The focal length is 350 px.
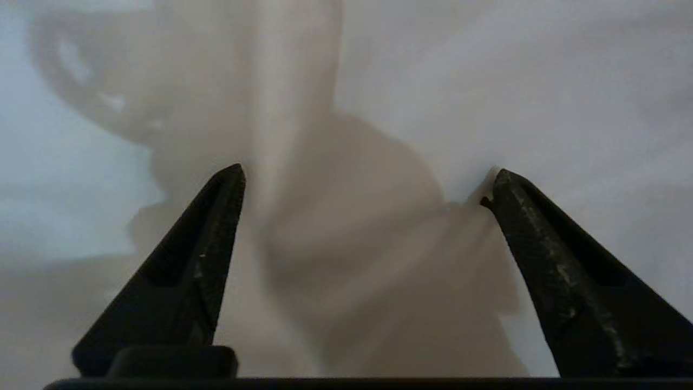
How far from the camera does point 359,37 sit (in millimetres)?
122

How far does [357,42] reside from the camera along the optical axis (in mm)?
122
